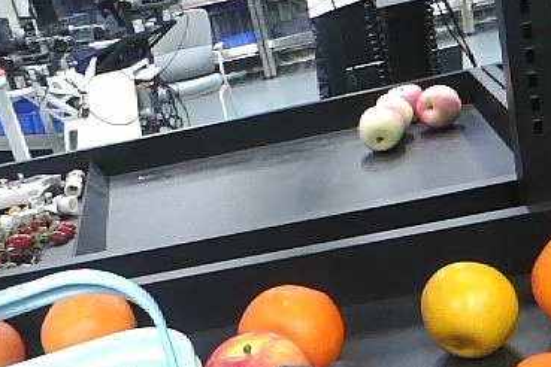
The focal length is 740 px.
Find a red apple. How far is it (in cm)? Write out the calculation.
Pixel: (381, 127)
Edges: (360, 118), (400, 138)
Apparent size = sqrt((400 - 360)^2 + (138 - 118)^2) = 45 px
Physical size ≈ 8.0 cm
Distance = focal length * physical size / apparent size = 740 * 8.0 / 45 = 131.6 cm
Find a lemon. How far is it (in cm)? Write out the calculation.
Pixel: (468, 302)
Edges: (421, 309), (518, 309)
Apparent size = 518 - 421 = 97 px
Physical size ≈ 8.1 cm
Distance = focal length * physical size / apparent size = 740 * 8.1 / 97 = 61.8 cm
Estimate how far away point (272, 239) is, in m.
0.901
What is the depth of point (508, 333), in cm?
63.3
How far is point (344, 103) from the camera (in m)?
1.550
